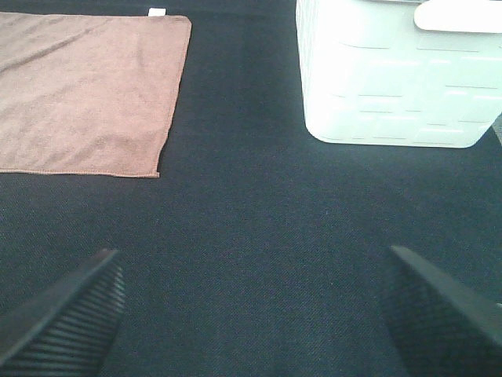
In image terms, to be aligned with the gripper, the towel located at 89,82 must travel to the right.
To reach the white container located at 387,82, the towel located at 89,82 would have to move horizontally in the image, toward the right.
